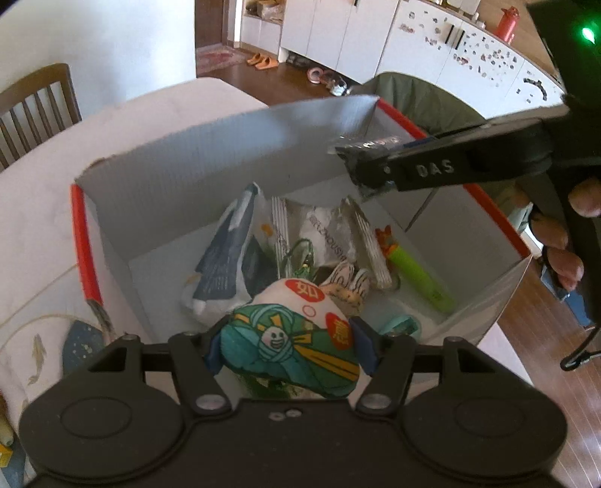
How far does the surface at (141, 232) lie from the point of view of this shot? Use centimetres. Roughly 21.3 cm.
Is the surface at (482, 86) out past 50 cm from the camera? yes
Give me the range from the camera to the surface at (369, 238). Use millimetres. Close to 246 mm.
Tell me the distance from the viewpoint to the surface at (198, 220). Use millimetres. 247 mm from the camera.
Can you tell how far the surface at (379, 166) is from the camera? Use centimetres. Looks like 16.8 cm.
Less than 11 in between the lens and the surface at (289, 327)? yes
